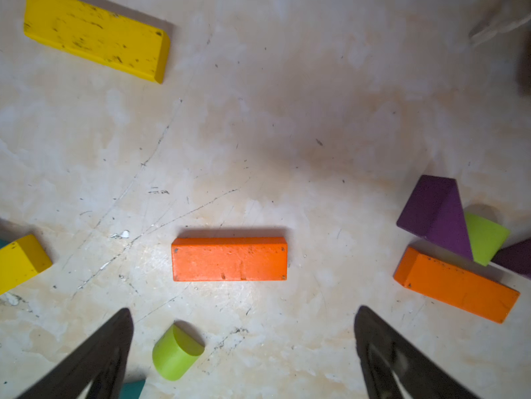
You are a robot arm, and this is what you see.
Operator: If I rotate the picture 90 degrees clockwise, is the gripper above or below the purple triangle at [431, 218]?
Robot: above
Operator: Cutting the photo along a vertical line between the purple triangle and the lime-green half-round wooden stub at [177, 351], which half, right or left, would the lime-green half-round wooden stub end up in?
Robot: left
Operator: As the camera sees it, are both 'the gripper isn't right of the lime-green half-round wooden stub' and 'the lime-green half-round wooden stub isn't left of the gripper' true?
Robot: no
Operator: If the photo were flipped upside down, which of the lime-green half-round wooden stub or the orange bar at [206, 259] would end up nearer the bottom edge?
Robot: the orange bar
